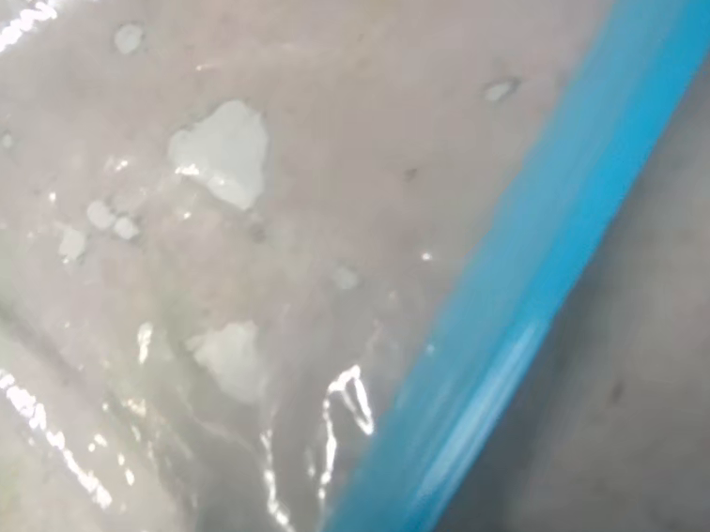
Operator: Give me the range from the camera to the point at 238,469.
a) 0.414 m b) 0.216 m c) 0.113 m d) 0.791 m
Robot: c) 0.113 m
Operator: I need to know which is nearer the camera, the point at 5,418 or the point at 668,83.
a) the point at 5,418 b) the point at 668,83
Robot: b) the point at 668,83
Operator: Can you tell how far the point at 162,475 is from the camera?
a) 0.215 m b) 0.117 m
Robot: b) 0.117 m
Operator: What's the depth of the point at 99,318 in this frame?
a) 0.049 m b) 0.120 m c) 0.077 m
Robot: b) 0.120 m
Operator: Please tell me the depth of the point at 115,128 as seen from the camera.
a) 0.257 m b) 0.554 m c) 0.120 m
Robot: c) 0.120 m
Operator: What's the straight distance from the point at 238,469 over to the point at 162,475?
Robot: 0.016 m
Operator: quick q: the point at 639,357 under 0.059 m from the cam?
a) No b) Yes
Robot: a) No
